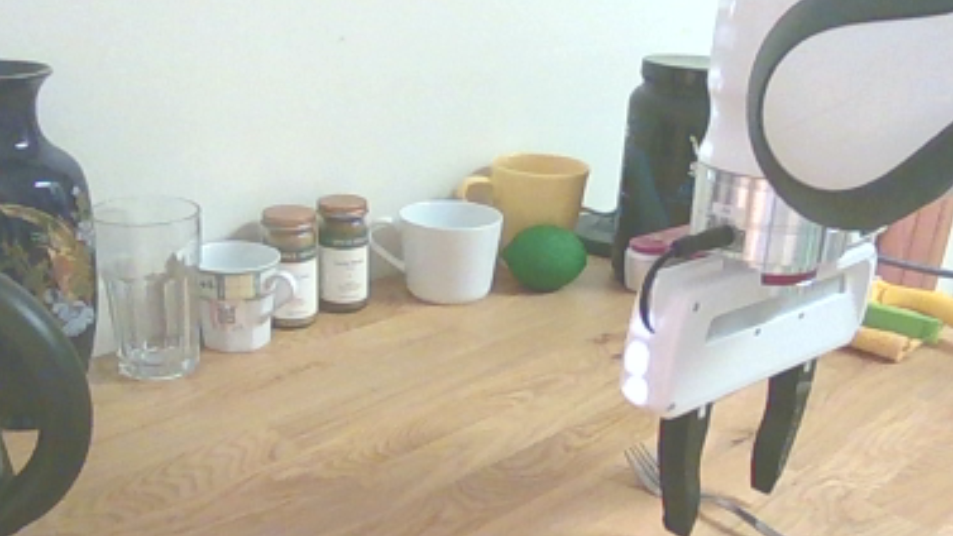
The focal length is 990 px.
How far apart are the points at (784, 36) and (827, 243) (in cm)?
15.7
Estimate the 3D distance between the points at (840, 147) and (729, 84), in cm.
13.8
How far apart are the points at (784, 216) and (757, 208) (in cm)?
1.5
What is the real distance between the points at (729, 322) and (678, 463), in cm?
9.3
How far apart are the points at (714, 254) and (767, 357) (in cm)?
8.2
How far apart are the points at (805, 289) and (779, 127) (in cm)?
20.0
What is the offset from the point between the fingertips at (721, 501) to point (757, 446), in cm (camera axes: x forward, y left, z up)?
1.8, -2.8, 3.4
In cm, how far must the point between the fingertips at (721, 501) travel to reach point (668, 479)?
6.1
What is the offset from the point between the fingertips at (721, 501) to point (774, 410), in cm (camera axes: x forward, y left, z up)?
0.1, -3.4, 5.9
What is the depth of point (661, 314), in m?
0.517
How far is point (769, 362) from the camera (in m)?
0.581
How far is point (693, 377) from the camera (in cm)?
53.6
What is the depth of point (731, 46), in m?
0.508
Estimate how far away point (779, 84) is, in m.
0.403
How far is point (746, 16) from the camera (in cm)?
49.7
